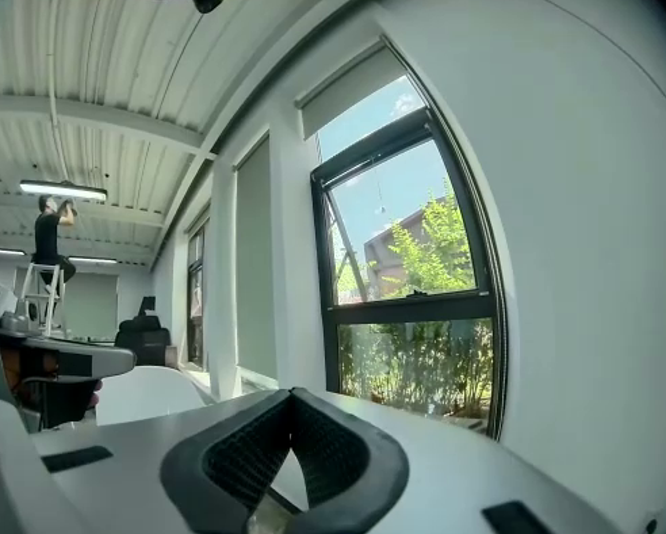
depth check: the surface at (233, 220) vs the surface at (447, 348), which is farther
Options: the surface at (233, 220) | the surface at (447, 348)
the surface at (233, 220)
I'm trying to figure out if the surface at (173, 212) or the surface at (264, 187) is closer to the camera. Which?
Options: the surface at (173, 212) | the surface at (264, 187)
the surface at (264, 187)
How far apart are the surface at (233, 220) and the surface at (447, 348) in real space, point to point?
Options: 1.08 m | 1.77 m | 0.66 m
1.77 m
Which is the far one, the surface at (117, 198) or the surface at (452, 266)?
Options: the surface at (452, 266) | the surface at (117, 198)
the surface at (117, 198)
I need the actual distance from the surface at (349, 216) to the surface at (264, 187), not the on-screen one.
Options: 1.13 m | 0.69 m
0.69 m
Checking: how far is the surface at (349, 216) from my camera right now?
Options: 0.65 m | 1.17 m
1.17 m
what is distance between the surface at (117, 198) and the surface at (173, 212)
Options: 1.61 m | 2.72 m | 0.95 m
0.95 m
